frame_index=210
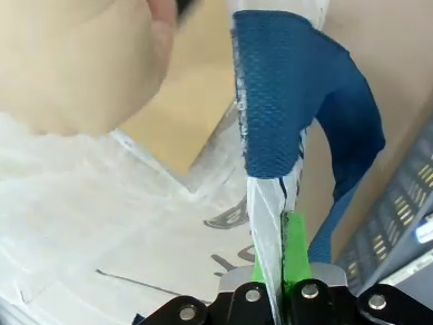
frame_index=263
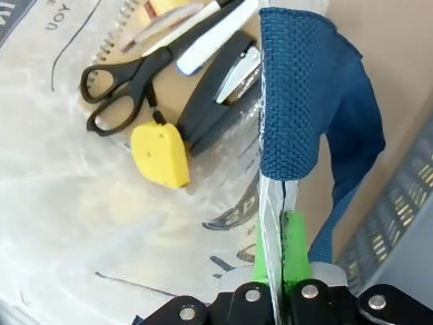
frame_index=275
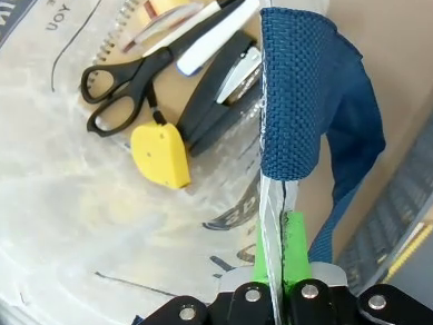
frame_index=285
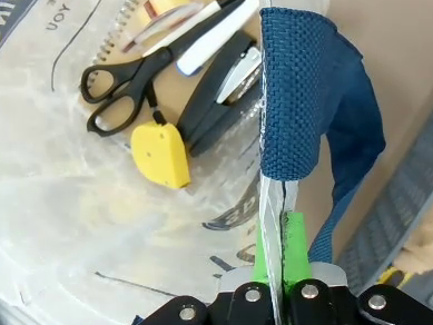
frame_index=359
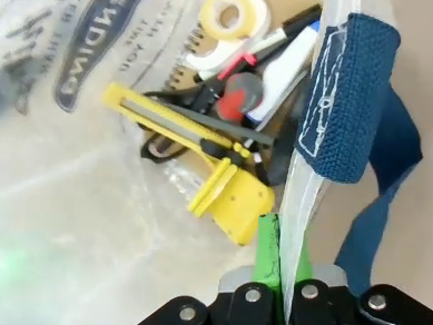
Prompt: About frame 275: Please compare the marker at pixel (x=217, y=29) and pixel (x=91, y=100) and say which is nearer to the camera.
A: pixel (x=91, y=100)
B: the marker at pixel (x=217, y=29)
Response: B

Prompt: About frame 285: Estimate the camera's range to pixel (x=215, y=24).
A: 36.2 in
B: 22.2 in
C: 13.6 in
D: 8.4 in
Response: C

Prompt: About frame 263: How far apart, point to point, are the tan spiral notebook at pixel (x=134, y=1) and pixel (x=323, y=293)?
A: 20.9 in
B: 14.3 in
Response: B

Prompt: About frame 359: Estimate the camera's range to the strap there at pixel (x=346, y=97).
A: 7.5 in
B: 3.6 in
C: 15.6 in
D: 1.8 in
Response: B

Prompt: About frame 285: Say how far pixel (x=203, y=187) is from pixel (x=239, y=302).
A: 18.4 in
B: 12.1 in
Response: B

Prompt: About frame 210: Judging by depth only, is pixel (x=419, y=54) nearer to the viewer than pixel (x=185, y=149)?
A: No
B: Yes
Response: B

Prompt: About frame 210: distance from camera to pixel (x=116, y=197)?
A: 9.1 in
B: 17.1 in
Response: B

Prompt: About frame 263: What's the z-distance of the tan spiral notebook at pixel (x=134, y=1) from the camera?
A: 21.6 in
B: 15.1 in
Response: B

